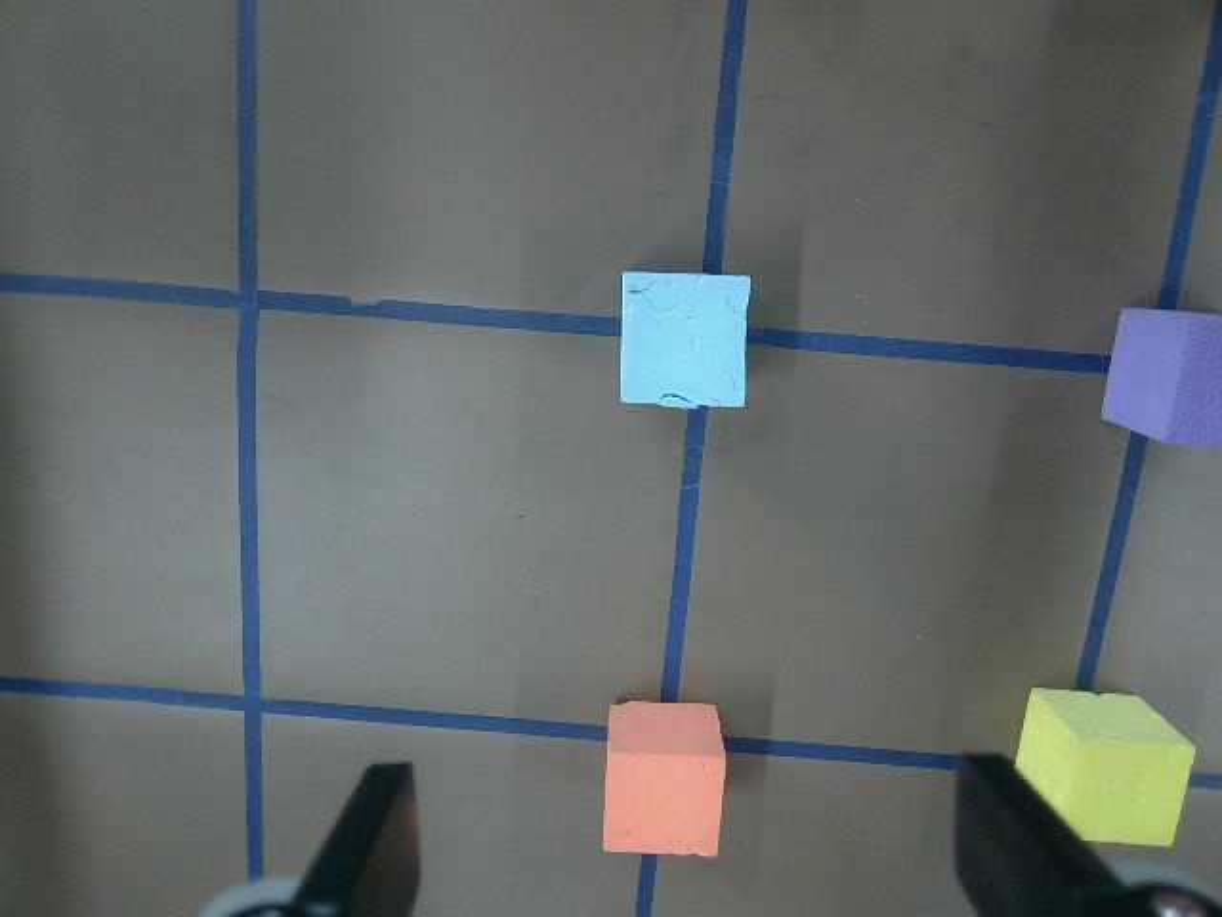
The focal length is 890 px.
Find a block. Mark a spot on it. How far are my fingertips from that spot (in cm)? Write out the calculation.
Where the fingertips would meet: at (680, 778), depth ≈ 16.0 cm
Block: at (663, 746), depth ≈ 47.4 cm
Ahead = object depth − fingertip depth = 47.4 − 16.0 = 31.4 cm
Right of the fingertips ≈ 1.4 cm
Down from the fingertips ≈ 9.6 cm
Straight-line distance = √(ahead² + right² + down²) = √(31.4² + 1.4² + 9.6²) = 32.9 cm
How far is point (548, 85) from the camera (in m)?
0.445
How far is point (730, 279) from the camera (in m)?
0.405
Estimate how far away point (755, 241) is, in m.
0.459
